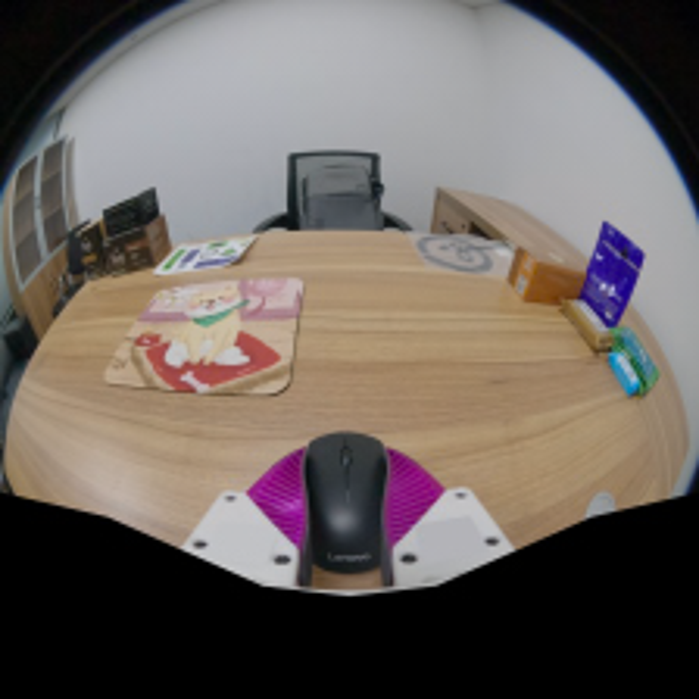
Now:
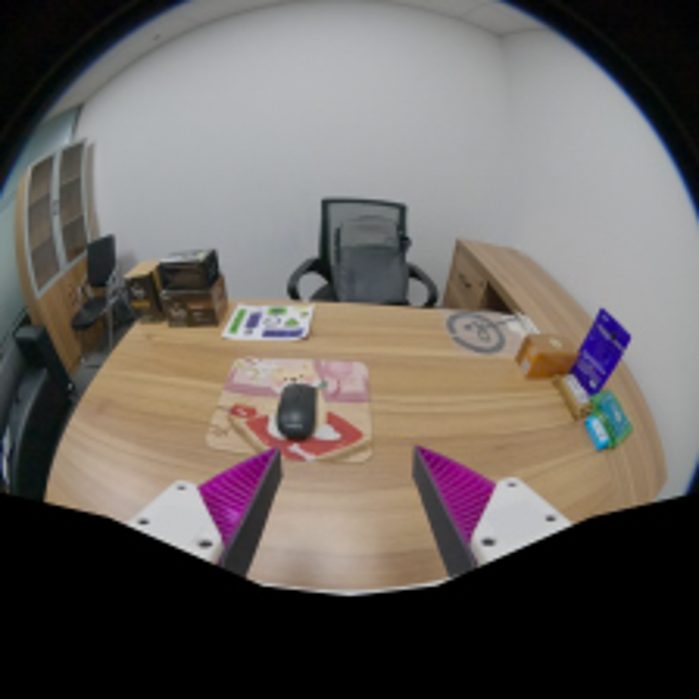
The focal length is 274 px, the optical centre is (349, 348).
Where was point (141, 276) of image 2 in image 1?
[90, 228]
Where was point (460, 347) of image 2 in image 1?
[433, 265]
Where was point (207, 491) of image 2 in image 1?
on the gripper
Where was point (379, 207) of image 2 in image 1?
[349, 157]
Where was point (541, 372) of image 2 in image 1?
[542, 295]
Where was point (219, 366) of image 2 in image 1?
[142, 300]
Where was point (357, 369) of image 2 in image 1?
[291, 285]
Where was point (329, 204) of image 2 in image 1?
[296, 158]
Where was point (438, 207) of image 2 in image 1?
[417, 161]
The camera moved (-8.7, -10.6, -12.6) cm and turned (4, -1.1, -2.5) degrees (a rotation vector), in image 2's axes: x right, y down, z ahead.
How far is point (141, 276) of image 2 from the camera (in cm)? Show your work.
Match in image 1: (90, 228)
Lens distortion: too large to triangulate
Depth ≈ 50.0 cm
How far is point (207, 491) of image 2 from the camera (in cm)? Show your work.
Match in image 1: it moves with the camera, so can't triangulate
Depth ≈ 9.9 cm
